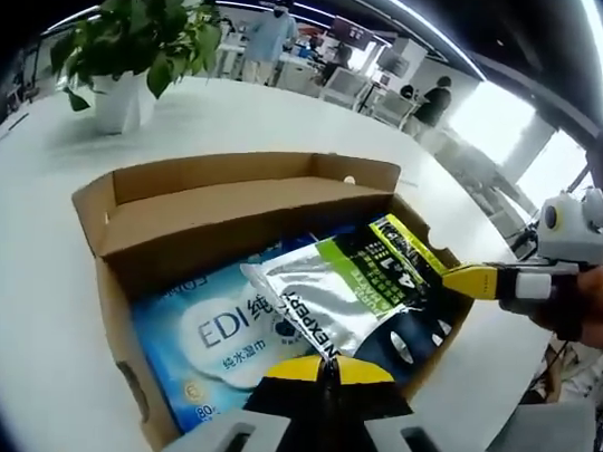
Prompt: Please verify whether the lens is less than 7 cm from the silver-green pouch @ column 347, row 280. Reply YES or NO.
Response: NO

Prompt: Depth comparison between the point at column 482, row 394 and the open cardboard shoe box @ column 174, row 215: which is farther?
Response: Probably the point at column 482, row 394.

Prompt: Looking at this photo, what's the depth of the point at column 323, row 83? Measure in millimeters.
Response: It's about 2272 mm away.

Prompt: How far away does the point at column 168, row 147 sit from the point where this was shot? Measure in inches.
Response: Roughly 13.4 in.

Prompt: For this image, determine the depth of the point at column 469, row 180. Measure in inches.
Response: About 92.1 in from the camera.

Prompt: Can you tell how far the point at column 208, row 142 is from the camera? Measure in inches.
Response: Its depth is about 15.2 in.

